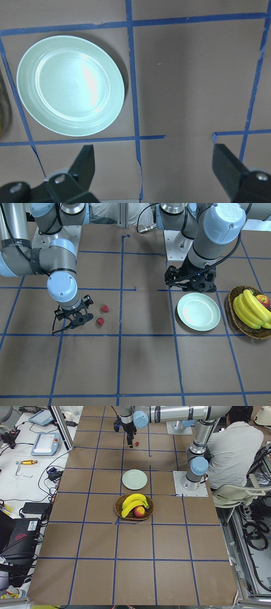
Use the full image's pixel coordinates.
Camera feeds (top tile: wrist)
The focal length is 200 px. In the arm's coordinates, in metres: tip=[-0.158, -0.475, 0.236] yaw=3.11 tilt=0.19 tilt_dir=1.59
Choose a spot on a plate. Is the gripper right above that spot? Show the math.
Plate: pixel (70, 84)
Spot straight below the gripper: (146, 73)
Gap right in the image: about -0.146 m
Gap up in the image: about -0.018 m
Image right, in the arm's axes = (cos(yaw), sin(yaw)) = (cos(3.11), sin(3.11)) = (-1.000, 0.032)
Image up, in the arm's axes = (-sin(yaw), cos(yaw)) = (-0.032, -1.000)
Move = gap right * image right + gap up * image up = -0.146 * (-1.000, 0.032) + (-0.018) * (-0.032, -1.000) = (0.147, 0.013) m
Goal = tip + move = (-0.158, -0.475) + (0.147, 0.013) = (-0.011, -0.462) m
Length of the move = sqrt(0.147^2 + 0.013^2) = 0.148 m
Lined up (within 0.02 m)? 0.148 >= 0.02, so no
